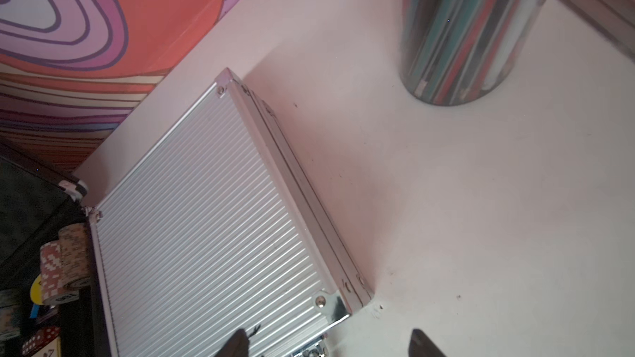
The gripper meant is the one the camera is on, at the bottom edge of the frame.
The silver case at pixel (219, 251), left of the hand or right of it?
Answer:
left
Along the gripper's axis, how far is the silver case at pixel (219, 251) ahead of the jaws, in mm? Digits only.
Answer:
88
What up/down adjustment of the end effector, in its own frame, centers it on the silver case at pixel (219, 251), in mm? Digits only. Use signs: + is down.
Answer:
23
